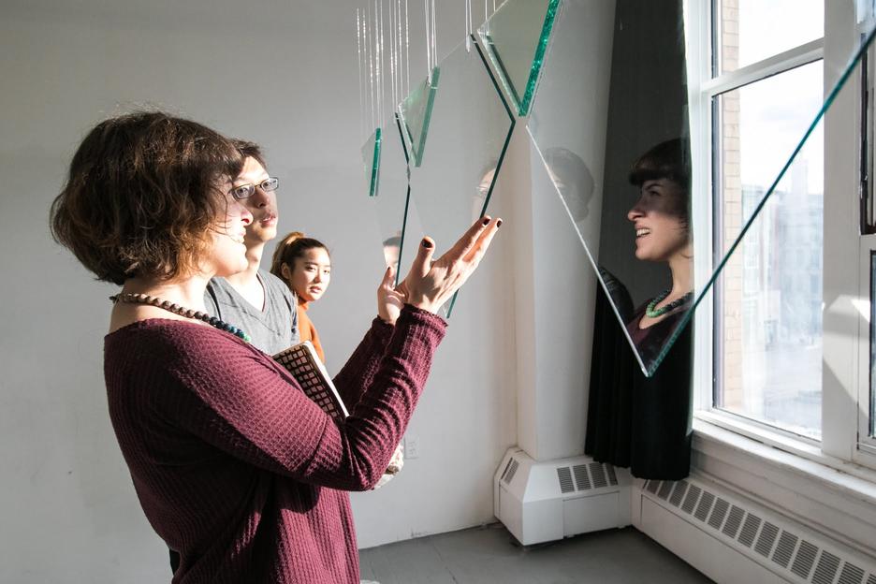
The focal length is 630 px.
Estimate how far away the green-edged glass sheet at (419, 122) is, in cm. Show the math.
Edges: (435, 66), (413, 167)
Actual size ≈ 22.1 cm
Size in pixels = √((435 − 413)² + (167 − 66)²) = 103 px
Depth = focal length × actual size / size in pixels = 630 × 22.1 / 103 = 135.2 cm
